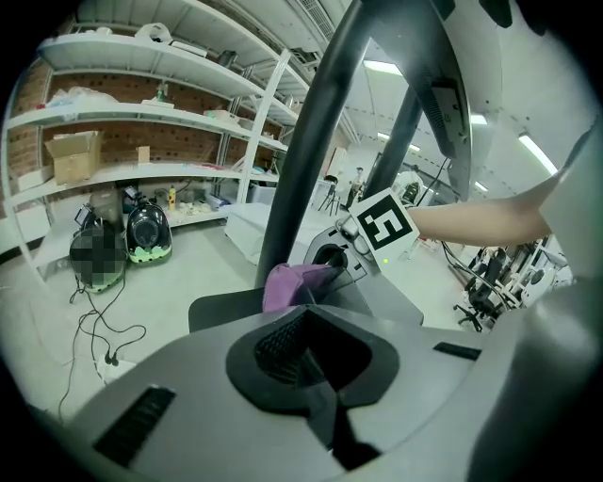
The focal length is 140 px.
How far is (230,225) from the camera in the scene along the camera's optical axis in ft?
4.036

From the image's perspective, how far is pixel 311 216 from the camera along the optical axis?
2961 mm

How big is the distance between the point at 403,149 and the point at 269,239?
1.071 feet

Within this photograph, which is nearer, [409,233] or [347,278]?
[409,233]

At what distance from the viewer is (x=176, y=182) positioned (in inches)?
49.52

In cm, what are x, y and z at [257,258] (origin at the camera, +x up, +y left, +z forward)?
(-17.7, 38.9, 117.0)

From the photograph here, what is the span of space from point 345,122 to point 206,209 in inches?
166.52

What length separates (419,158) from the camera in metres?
3.868

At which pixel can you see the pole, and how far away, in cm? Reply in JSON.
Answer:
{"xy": [311, 140], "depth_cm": 14.9}

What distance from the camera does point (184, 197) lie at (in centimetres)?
119.3

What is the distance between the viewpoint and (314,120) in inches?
5.47

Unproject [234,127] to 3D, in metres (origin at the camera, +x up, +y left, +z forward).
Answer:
(0.948, 0.596, 0.969)

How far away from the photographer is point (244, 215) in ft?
3.756

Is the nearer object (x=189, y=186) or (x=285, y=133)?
(x=189, y=186)

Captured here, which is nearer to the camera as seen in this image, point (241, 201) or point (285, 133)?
point (241, 201)

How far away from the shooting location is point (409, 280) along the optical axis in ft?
6.252

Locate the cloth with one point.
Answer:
[293,282]

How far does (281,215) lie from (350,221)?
9.6 cm

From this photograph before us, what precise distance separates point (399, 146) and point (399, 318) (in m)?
0.382
